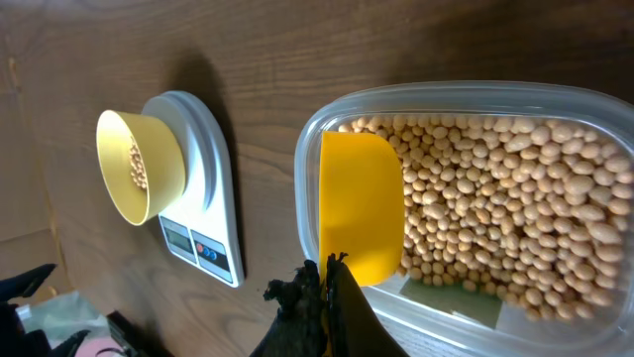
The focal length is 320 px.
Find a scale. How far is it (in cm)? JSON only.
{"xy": [196, 219], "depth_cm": 37.2}
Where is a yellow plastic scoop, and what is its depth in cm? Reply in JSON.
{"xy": [362, 219], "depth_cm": 11.4}
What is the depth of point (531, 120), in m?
0.13
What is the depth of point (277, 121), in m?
0.29
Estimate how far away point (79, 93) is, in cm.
57.4
